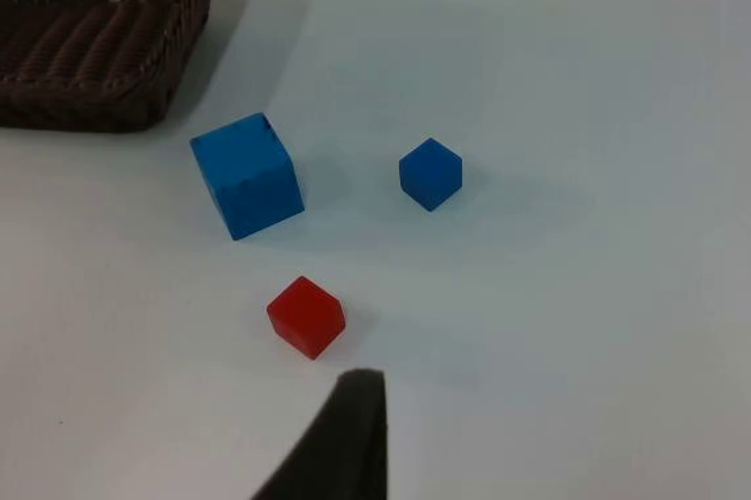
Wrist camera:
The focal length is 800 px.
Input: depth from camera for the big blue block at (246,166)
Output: 47.4 cm.
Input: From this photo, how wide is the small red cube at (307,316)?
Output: 3.9 cm.
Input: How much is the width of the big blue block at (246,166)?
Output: 4.9 cm.
